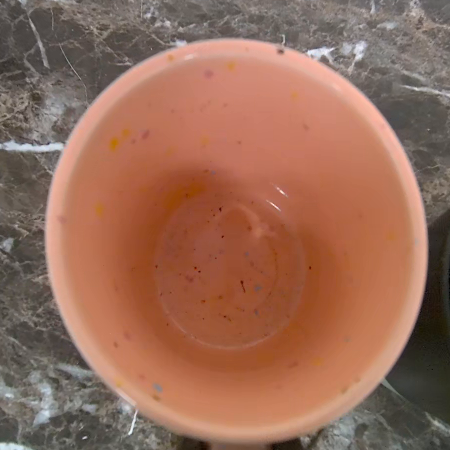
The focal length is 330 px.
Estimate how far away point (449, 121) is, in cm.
22.2
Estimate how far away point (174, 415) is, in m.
0.070
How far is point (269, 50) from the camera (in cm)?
8.3
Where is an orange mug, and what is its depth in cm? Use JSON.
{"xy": [236, 237], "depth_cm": 13.8}
